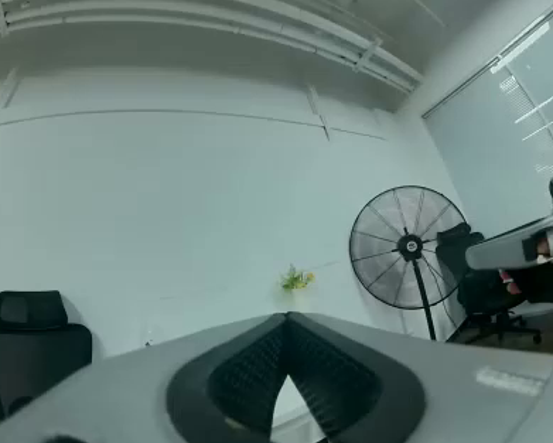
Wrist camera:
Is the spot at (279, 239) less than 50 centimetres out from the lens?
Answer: No.
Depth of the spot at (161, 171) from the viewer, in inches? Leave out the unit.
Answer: 39.7
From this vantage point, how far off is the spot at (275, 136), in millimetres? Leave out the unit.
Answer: 1376
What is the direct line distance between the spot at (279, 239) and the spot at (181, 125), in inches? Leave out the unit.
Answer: 34.7
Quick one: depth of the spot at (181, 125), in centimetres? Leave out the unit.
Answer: 113.0
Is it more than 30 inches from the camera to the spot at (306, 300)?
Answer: Yes.
